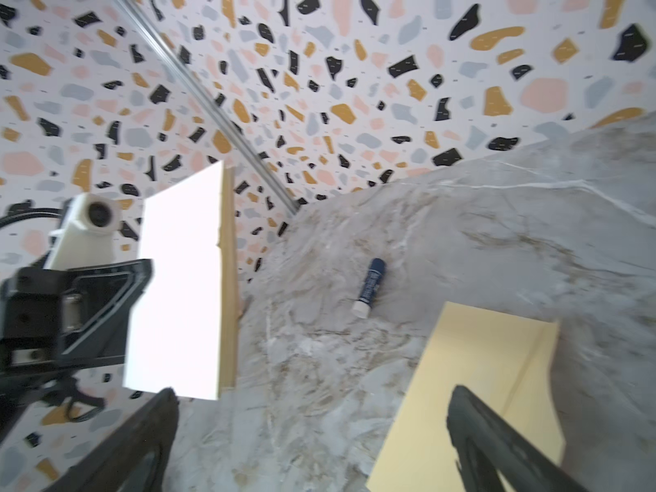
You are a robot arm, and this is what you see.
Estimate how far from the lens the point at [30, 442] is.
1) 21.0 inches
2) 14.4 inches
1

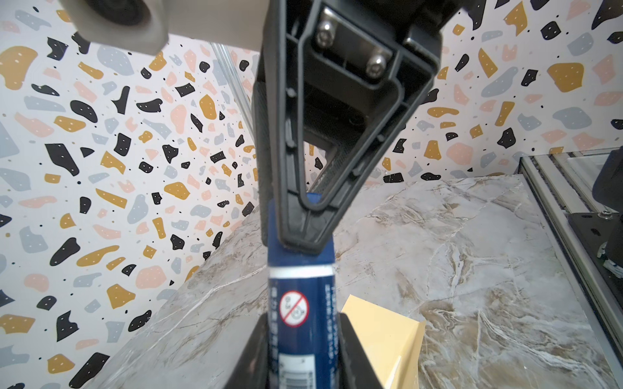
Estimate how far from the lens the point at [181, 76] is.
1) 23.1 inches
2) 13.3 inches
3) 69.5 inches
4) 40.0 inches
1

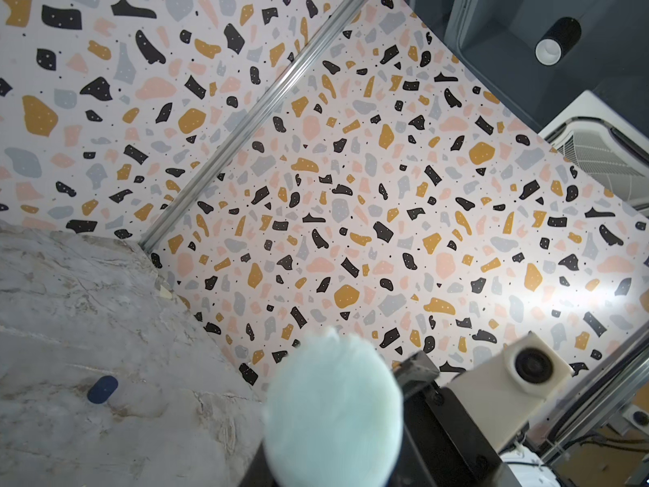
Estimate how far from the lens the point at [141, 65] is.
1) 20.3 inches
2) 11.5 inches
1

